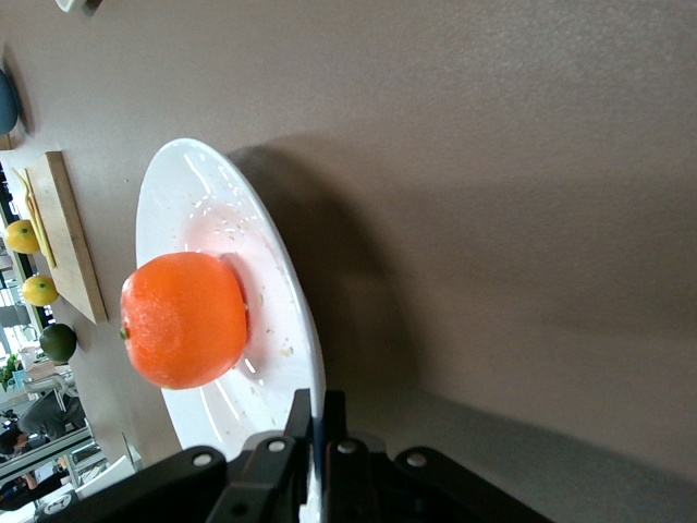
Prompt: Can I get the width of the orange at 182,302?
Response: Around 5.8 cm across.

